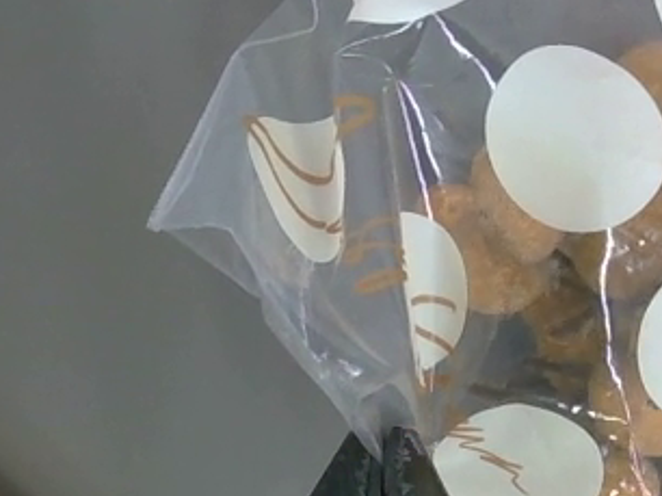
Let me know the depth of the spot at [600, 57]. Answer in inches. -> Roughly 5.9 inches
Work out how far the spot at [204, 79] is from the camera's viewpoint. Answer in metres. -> Roughly 0.230 metres
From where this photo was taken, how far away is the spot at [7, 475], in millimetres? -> Roughly 247 millimetres
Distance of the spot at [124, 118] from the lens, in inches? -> Roughly 9.2 inches
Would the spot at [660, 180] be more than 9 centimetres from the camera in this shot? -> Yes
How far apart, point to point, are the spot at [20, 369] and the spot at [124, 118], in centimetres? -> Roughly 7.7 centimetres
